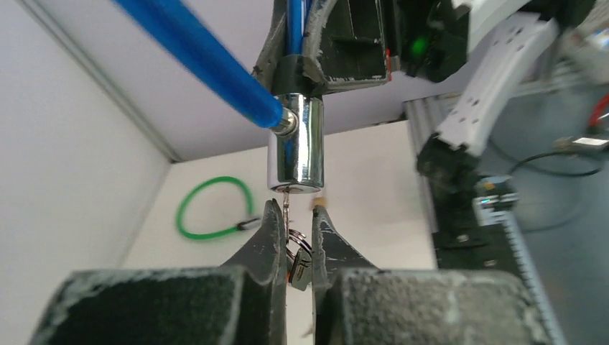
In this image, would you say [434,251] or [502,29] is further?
[434,251]

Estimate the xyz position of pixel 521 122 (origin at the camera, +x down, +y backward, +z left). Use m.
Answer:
(-0.104, -0.626, -0.441)

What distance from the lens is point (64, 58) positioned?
71.3 cm

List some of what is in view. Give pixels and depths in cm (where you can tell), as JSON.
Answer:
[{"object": "chrome lock cylinder", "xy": [296, 144], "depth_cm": 12.8}, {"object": "key", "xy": [286, 205]}]

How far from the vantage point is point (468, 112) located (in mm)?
443

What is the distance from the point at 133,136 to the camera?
867 millimetres

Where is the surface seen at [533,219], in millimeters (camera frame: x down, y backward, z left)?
(75, -497, -370)

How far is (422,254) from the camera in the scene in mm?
523

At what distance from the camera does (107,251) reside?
29.14 inches

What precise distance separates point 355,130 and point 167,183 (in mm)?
559

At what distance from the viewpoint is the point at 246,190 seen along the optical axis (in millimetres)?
759

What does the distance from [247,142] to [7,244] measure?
56.8 centimetres

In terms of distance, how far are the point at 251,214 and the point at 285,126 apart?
604 mm

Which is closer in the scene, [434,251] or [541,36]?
[541,36]

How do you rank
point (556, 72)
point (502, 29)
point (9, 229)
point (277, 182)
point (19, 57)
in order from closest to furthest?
point (277, 182), point (502, 29), point (9, 229), point (19, 57), point (556, 72)

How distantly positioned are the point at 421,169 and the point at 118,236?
0.74m

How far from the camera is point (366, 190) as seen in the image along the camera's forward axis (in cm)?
65.0

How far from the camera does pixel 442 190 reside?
51.0 cm
